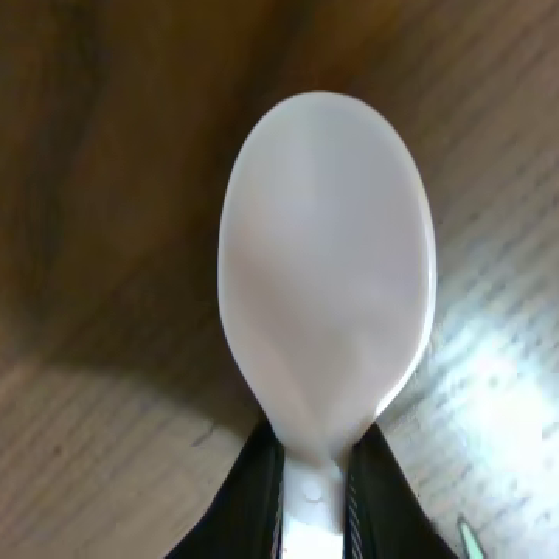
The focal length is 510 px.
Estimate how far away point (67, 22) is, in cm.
6.9
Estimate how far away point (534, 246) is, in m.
0.080
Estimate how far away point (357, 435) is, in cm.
8.3
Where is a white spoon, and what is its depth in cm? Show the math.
Pixel: (326, 243)
Edge pixels: (224, 327), (430, 321)
Span in pixels = √((430 − 224)² + (327 − 321)²) = 206 px
Actual span ≈ 3.2 cm
Distance from the camera = focal length × actual span / span in pixels = 510 × 3.2 / 206 = 7.9 cm
